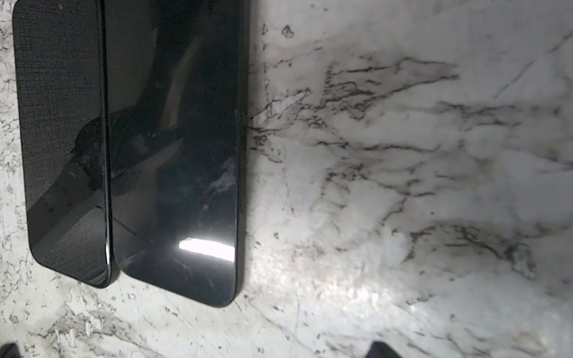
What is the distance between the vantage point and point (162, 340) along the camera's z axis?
0.607 ft

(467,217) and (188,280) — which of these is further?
(188,280)

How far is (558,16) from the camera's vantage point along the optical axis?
0.12m

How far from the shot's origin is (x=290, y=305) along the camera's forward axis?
16.0 cm

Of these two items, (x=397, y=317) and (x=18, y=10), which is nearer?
(x=397, y=317)

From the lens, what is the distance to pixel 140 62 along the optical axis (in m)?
0.15

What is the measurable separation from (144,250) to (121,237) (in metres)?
0.01

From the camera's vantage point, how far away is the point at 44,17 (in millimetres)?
163

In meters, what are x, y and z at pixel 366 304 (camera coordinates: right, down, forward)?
(0.027, 0.043, 0.150)

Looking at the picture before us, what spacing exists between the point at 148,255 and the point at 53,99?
0.09 metres

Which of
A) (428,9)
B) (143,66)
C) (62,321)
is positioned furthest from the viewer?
(62,321)

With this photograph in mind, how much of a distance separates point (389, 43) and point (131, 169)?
4.63 inches

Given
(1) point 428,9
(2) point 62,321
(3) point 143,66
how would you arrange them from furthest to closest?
(2) point 62,321
(3) point 143,66
(1) point 428,9

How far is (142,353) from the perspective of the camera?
19.0 centimetres

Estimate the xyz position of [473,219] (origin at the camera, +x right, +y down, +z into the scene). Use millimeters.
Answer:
(55, 11, 135)

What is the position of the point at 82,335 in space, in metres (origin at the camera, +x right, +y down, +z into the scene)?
(-0.123, 0.090, 0.205)

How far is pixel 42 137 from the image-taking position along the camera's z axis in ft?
0.58

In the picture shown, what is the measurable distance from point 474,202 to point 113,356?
19.0 cm

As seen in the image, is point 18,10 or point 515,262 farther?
point 18,10

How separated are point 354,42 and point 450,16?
2.7cm

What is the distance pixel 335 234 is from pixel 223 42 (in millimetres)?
80

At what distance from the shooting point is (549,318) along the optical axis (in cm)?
13.4

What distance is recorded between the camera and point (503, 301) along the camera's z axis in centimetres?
13.7
